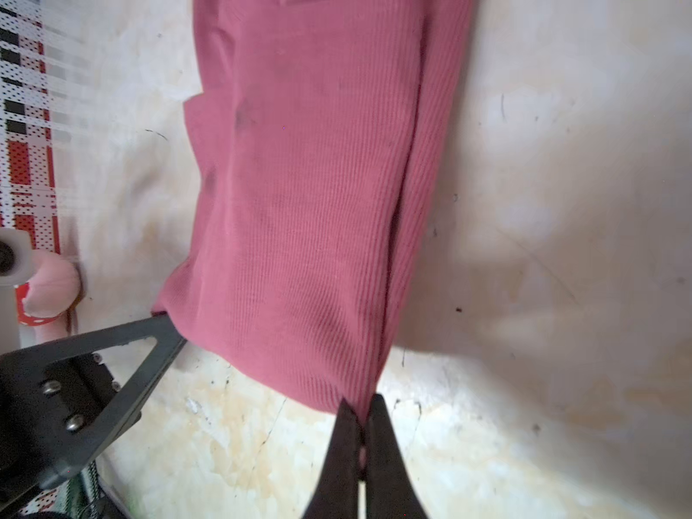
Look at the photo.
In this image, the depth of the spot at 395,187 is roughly 102mm.
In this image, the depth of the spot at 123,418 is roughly 173mm.
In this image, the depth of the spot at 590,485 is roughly 91mm.
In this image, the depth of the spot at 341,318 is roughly 108mm.
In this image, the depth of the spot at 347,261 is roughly 108mm.
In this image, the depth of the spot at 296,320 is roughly 117mm.
